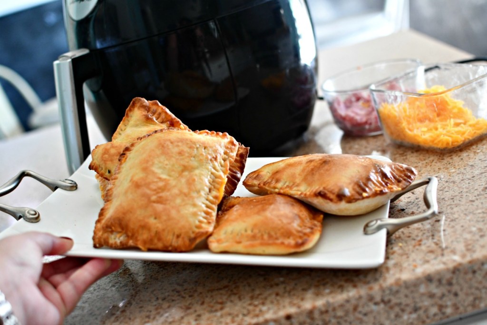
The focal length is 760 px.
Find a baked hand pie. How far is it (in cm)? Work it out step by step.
Location: (333, 181)
Edge pixels: (244, 180), (410, 182)
Size in the image = sqrt((410 - 244)^2 + (182 - 180)^2) = 166 px
Real size ≈ 12.6 cm
Depth = focal length * real size / size in the image = 760 * 12.6 / 166 = 57.7 cm
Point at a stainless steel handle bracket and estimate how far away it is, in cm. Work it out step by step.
Location: (410, 219)
Edge pixels: (365, 234), (437, 189)
Size in the image = sqrt((437 - 365)^2 + (234 - 189)^2) = 85 px
Real size ≈ 6.1 cm
Depth = focal length * real size / size in the image = 760 * 6.1 / 85 = 54.5 cm
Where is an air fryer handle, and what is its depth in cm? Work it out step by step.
Location: (74, 102)
Edge pixels: (74, 51), (74, 171)
Size in the image = 171 - 51 = 120 px
Real size ≈ 11.9 cm
Depth = focal length * real size / size in the image = 760 * 11.9 / 120 = 75.4 cm
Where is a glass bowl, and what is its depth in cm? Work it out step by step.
Location: (358, 95)
Edge pixels: (335, 122), (403, 59)
Size in the image = sqrt((403 - 335)^2 + (122 - 59)^2) = 93 px
Real size ≈ 10.5 cm
Depth = focal length * real size / size in the image = 760 * 10.5 / 93 = 85.8 cm
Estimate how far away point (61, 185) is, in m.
0.686
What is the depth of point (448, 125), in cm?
72.4
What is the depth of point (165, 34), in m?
0.707
